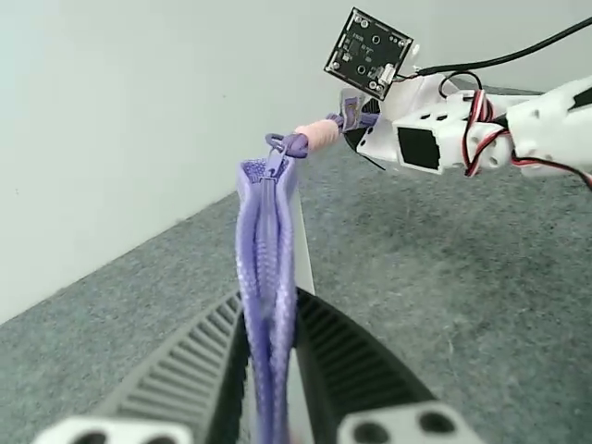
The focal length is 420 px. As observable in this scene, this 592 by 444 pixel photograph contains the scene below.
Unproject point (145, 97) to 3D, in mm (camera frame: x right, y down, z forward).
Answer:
(-160, -136, 474)

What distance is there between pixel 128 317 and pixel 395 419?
317 millimetres

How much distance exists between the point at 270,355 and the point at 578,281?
312mm

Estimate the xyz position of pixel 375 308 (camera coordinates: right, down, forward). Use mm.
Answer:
(67, 69, 326)

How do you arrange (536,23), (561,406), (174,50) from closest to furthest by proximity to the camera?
1. (561,406)
2. (174,50)
3. (536,23)

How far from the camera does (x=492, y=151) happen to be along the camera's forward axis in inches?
9.84

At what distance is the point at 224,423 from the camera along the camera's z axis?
0.285 ft

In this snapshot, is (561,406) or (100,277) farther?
(100,277)

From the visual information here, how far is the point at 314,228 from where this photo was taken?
397mm

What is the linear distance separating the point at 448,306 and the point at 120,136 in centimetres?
38.3

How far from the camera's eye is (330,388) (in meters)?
0.087

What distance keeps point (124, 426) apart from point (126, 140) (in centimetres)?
45.7

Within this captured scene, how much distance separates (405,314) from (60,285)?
30.6cm

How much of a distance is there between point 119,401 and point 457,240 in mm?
338

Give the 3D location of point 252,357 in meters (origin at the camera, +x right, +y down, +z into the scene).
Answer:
(-0.010, 0.037, 0.111)

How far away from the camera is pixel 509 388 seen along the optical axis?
0.894 ft

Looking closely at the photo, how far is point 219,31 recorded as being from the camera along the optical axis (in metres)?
0.487

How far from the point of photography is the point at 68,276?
1.298ft

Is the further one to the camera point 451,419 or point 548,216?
point 548,216

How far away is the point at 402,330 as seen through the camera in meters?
0.310

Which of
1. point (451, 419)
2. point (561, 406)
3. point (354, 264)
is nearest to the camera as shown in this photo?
point (451, 419)

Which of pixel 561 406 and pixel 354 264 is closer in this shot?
pixel 561 406

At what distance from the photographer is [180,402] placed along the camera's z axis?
0.082 metres
